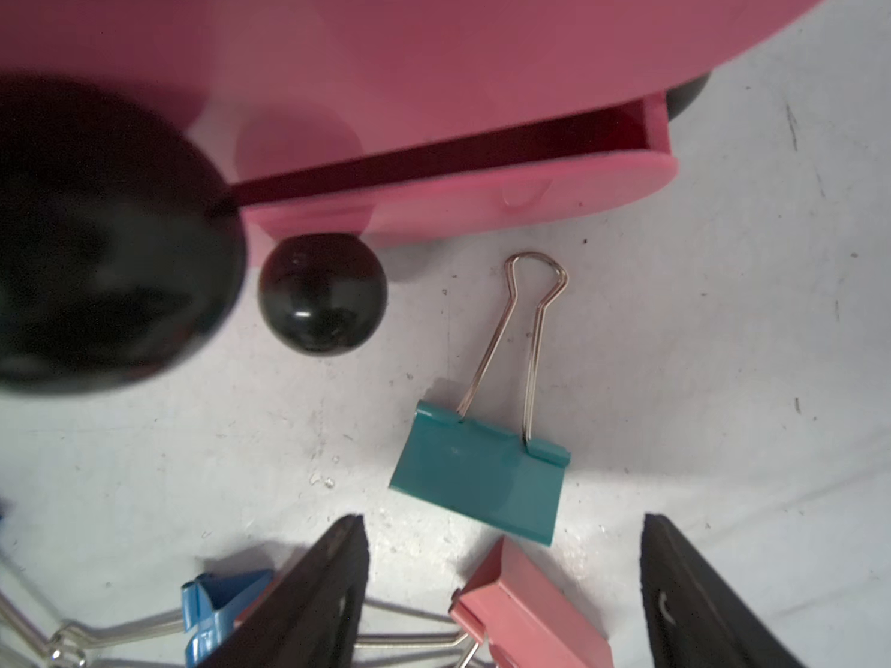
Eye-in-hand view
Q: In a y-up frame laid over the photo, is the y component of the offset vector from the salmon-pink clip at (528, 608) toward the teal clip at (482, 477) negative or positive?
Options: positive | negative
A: positive
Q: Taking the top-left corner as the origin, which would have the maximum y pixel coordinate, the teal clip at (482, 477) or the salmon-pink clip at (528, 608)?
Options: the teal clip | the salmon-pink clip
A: the salmon-pink clip
